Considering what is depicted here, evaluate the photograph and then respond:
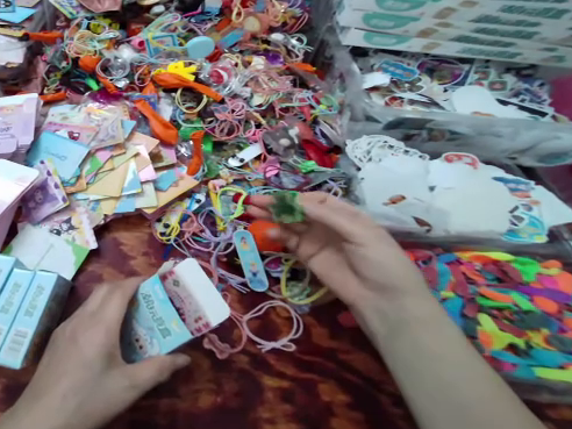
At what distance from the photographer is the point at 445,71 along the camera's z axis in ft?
2.153

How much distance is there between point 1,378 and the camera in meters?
0.323

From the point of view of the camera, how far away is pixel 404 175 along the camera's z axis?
1.742ft

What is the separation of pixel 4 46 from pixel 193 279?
0.521 meters

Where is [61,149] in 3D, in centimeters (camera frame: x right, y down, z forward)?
(-25.5, -9.1, 38.9)

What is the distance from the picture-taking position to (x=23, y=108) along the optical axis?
38.9 cm

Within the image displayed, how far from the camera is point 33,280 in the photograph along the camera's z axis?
305 mm

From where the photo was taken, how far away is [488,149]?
2.131ft

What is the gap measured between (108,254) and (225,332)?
0.149 metres

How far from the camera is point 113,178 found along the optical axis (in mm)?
398

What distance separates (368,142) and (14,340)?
48.1 centimetres

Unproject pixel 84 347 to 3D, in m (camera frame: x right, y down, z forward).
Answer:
(-0.142, 0.134, 0.278)

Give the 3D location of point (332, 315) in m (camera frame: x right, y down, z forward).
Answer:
(0.033, 0.128, 0.478)

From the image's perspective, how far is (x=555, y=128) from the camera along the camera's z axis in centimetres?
65.8

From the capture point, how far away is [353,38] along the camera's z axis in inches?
21.73
